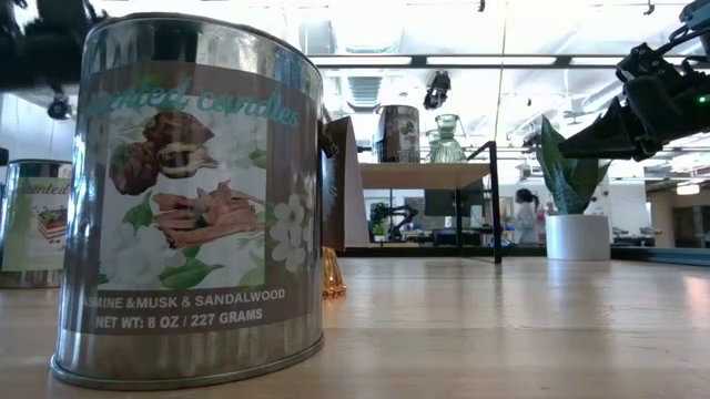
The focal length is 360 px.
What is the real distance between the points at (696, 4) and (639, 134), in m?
0.145
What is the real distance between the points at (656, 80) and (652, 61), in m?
0.060
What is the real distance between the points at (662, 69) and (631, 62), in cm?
3.2
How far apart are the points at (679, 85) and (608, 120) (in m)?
0.076
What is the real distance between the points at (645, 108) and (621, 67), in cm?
9.8
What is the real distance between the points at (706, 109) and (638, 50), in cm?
8.9
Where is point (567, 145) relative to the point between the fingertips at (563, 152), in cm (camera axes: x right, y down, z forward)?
-1.2, -0.4, -3.0
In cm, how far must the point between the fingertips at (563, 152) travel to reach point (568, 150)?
3.3
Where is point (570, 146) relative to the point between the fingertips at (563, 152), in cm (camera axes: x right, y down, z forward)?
-1.0, -0.2, -3.3
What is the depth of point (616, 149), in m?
0.397
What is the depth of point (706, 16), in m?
0.367
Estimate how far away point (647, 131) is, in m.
0.343
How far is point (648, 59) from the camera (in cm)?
38.5
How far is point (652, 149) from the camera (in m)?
0.455
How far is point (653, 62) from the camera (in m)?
0.399
